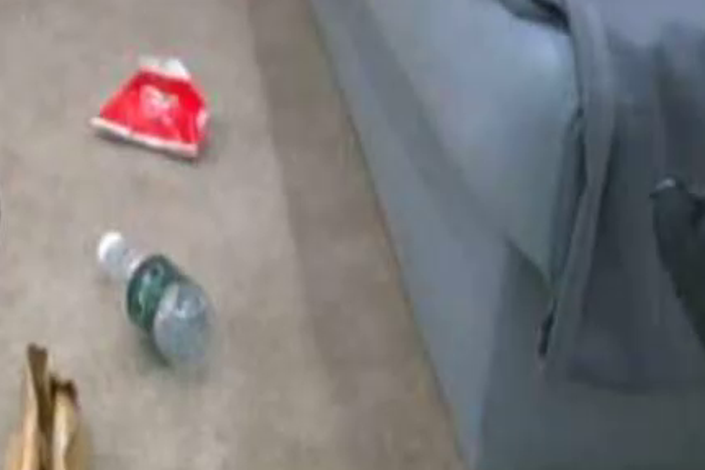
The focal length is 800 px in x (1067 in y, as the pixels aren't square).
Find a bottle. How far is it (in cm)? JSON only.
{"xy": [167, 307], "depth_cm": 73.2}
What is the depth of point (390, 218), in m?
0.896
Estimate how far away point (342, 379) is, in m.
0.754
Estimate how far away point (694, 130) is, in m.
0.479
